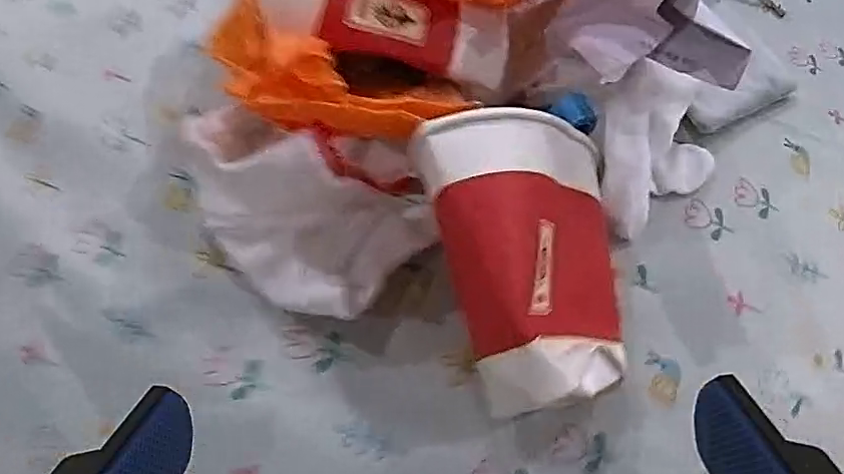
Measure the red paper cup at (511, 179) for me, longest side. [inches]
around 3.5in

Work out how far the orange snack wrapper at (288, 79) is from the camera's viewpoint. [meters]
0.192m or so.

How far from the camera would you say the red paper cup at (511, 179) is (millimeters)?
Depth: 178mm.

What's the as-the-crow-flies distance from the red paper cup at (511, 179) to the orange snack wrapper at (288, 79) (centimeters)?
They're about 7.8cm apart.

